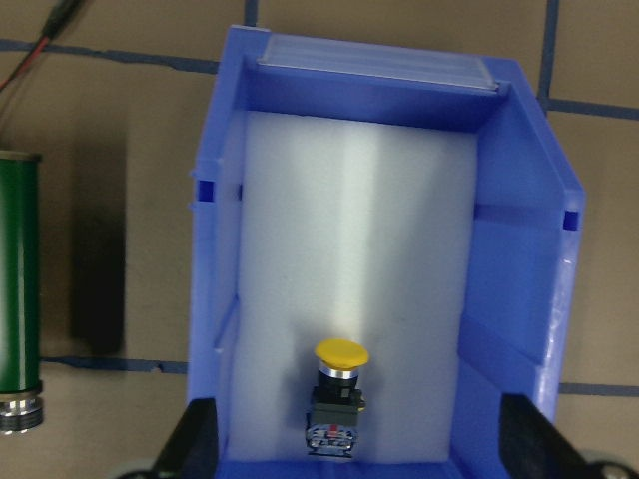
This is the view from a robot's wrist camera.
range the surface at (293, 280) to the surface at (81, 54) (cm): 23.3
the surface at (81, 54) distance from lens (cm): 34.7
farther of the surface at (138, 196) and the surface at (521, 322): surface at (138, 196)
